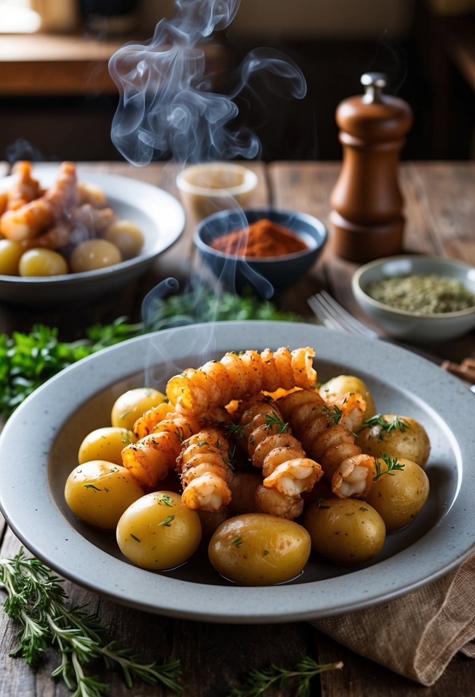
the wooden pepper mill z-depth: 1039 millimetres
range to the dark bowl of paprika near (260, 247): 990 millimetres
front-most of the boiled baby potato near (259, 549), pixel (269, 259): the boiled baby potato near (259, 549)
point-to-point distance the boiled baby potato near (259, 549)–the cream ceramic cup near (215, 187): 566 millimetres
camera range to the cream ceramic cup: 1166 millimetres
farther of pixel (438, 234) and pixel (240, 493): pixel (438, 234)
